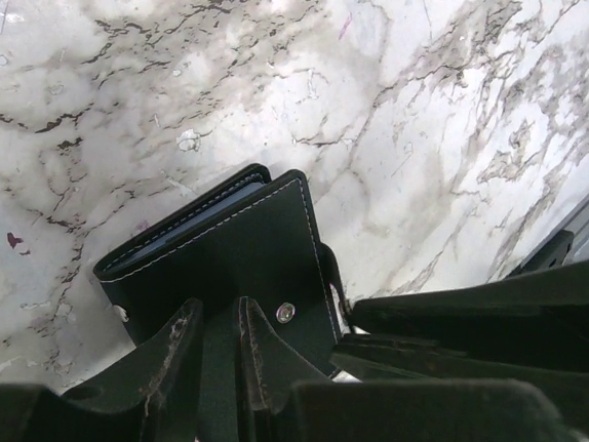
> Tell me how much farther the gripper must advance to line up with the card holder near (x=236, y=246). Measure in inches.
It's 0.7 in.
